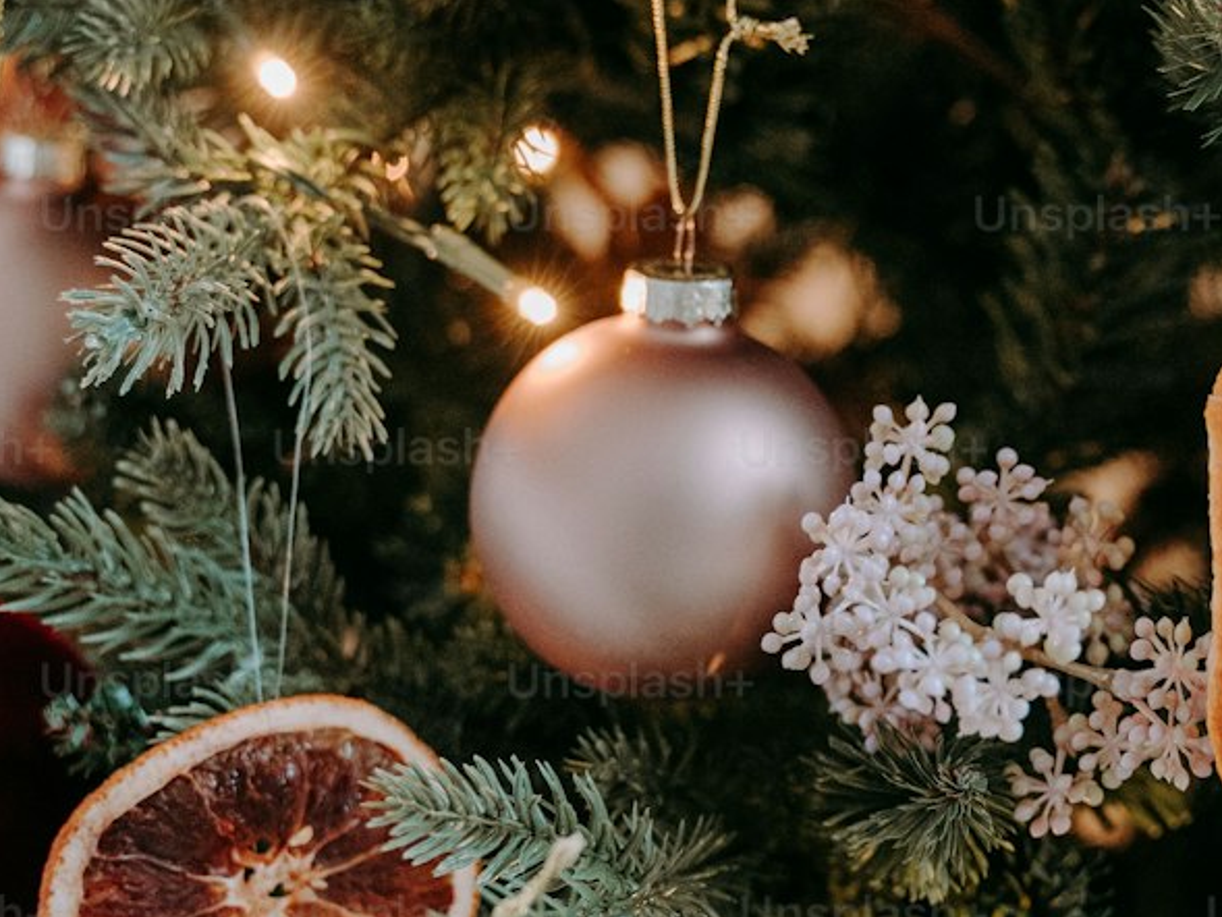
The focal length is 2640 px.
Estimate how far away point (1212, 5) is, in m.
0.370
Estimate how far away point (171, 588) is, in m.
0.440
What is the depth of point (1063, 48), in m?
0.470
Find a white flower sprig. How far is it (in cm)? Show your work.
Position in the image: (992, 623)
Edges: (835, 511), (1206, 772)
Size in pixels = sqrt((1206 - 835)^2 + (772 - 511)^2) = 454 px
Actual size ≈ 6.8 cm
Depth = focal length * actual size / size in pixels = 2640 * 6.8 / 454 = 39.5 cm
